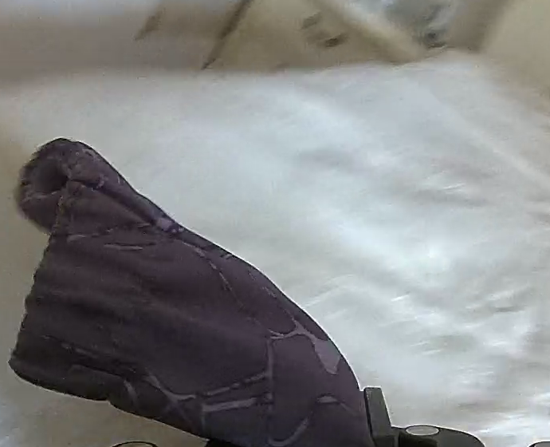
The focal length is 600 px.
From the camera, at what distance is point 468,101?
0.950m

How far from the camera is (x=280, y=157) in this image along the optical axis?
1.567ft

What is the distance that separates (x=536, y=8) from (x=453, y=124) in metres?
0.851

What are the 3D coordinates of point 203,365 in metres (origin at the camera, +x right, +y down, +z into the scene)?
(-0.012, 0.022, 0.091)

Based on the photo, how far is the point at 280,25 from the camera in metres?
1.456

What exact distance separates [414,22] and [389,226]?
4.005 ft

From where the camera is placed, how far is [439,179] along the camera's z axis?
2.089 ft

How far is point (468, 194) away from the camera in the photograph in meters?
0.652

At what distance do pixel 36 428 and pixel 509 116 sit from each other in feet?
3.341

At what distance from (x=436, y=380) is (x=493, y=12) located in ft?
4.623

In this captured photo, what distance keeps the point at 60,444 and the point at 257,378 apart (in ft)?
0.543

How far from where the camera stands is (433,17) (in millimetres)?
1577

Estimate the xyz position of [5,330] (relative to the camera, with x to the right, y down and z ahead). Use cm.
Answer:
(-12.1, 4.5, 24.1)

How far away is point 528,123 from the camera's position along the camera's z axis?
42.06 inches

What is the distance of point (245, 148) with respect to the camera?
1.494 ft

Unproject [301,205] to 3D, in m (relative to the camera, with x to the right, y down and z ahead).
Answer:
(0.020, -0.014, 0.449)

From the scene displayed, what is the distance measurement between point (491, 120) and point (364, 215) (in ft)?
1.870

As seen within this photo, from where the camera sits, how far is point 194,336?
0.301 ft
